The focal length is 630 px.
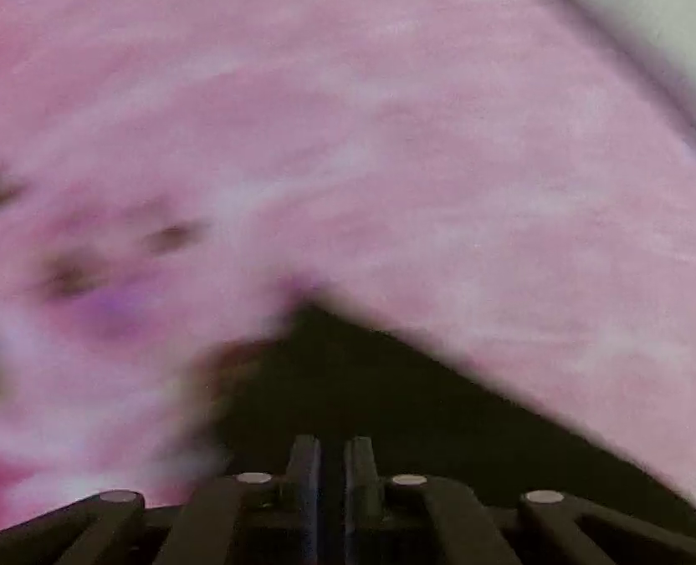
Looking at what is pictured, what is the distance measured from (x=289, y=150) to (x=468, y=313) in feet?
0.473

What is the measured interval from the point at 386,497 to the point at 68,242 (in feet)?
0.734

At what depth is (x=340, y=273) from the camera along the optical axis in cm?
34.0

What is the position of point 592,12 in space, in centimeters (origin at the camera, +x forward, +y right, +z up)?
(74.4, 32.3, 36.0)

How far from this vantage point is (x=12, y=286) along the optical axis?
0.249 meters

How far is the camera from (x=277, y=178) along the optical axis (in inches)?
13.94

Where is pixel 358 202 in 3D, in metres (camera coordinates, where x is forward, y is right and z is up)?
(0.375, 0.006, 0.047)

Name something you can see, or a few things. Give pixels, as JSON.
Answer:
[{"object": "pink bedspread", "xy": [354, 59]}, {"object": "black garment", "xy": [396, 385]}]

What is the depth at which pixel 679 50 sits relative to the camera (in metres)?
0.741

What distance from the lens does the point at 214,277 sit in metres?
0.300

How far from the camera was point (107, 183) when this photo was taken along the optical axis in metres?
0.303

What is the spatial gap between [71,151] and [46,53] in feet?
0.266

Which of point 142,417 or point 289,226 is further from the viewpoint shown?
point 289,226

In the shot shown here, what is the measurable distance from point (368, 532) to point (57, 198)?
9.93 inches

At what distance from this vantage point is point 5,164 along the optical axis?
0.280 meters

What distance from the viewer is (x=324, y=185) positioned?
0.368 metres

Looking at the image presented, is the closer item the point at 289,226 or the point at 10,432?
the point at 10,432
